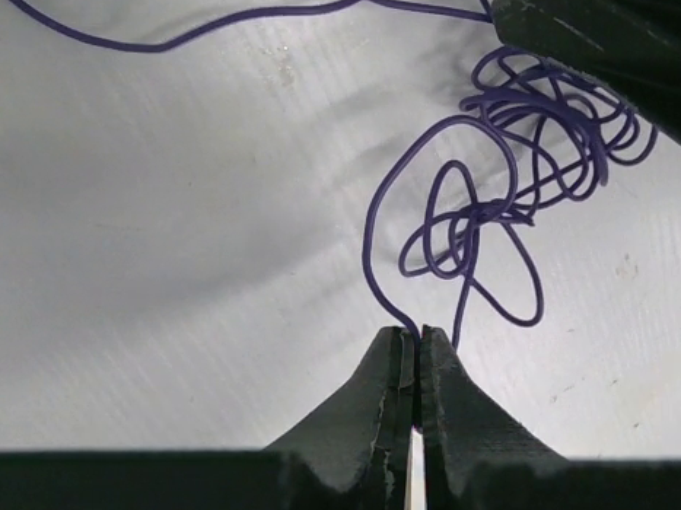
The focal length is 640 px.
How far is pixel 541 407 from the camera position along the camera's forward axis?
0.768 ft

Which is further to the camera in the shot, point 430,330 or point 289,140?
point 289,140

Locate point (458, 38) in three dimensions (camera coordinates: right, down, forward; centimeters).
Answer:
(3.3, -6.1, 17.7)

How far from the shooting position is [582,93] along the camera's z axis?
0.626 ft

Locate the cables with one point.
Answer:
[522, 142]

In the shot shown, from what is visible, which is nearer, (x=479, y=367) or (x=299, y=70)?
(x=299, y=70)

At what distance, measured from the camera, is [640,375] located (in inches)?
9.58

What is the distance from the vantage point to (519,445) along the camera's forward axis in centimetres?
7.6

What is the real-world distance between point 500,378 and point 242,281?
10.1cm

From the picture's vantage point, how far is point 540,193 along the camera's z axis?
7.91 inches

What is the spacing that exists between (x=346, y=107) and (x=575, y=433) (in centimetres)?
16.1

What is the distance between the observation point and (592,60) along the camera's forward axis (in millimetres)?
134

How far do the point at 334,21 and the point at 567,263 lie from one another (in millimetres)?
113

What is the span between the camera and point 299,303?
0.634 feet

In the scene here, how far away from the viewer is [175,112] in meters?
0.17

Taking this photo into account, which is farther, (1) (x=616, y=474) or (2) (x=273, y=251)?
(2) (x=273, y=251)

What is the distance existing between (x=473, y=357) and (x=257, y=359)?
0.07 meters

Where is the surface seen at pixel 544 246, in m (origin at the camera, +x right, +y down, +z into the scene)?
(0.070, -0.003, 0.209)
